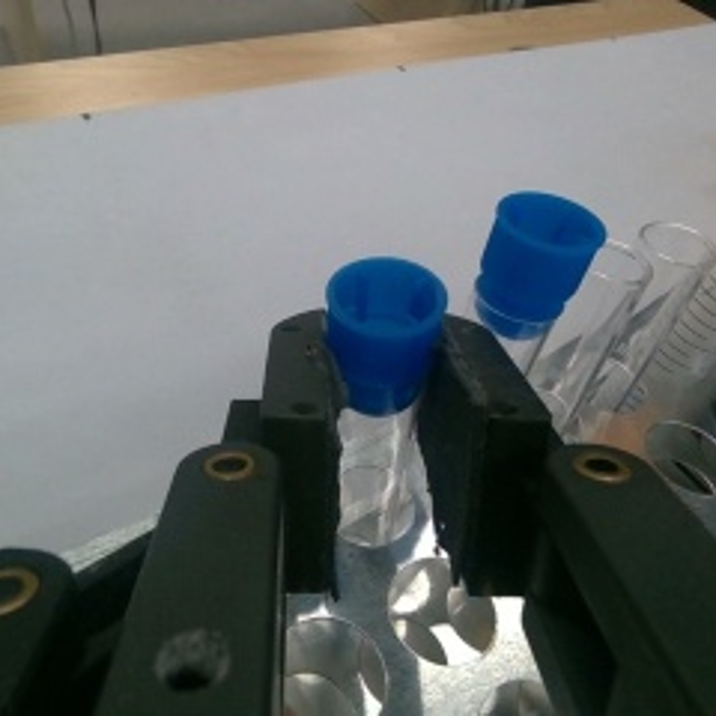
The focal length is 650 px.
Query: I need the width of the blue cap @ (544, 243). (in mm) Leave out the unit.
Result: 13
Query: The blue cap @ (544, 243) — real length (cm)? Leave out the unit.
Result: 1.9
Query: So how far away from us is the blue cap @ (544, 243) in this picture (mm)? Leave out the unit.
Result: 79
